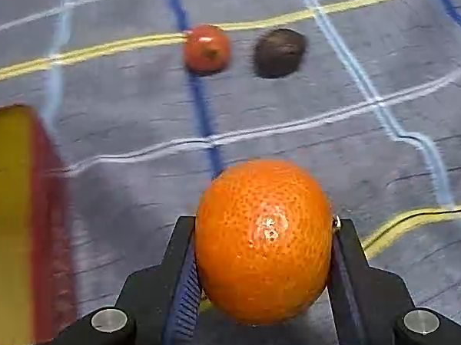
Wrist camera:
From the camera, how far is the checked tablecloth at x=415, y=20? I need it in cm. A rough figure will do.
35 cm

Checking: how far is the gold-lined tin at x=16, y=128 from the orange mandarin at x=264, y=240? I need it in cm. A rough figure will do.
20 cm

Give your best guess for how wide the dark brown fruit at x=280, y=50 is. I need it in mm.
35 mm

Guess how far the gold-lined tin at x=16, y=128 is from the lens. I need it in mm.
242 mm

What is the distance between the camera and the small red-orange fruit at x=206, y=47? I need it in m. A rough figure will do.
0.31 m

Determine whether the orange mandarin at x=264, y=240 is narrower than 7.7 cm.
yes

